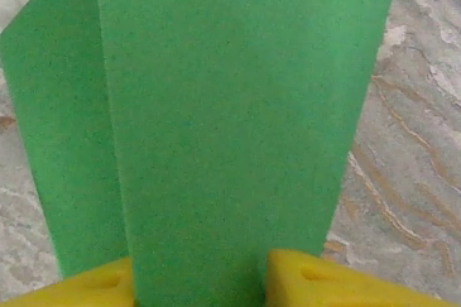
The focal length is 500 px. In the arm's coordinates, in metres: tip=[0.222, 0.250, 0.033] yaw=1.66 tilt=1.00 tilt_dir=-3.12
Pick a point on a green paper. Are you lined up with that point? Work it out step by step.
Green paper: pixel (51, 54)
Going straight down, the gripper lands at: (211, 277)
Offset right in the picture ≈ -0.039 m
Offset up in the picture ≈ 0.055 m
Picture right, in the arm's axes = (cos(yaw), sin(yaw)) = (cos(1.66), sin(1.66)) = (-0.089, 0.996)
Picture up, in the arm's axes = (-sin(yaw), cos(yaw)) = (-0.996, -0.089)
Move = offset right × picture right + offset up × picture up = -0.039 × (-0.089, 0.996) + 0.055 × (-0.996, -0.089) = (-0.051, -0.044) m
New position = tip + move = (0.222, 0.250) + (-0.051, -0.044) = (0.171, 0.206) m
Length of the move = √((-0.051)² + (-0.044)²) = 0.067 m
Lined up (within 0.02 m)? 0.067 ≥ 0.02, so no
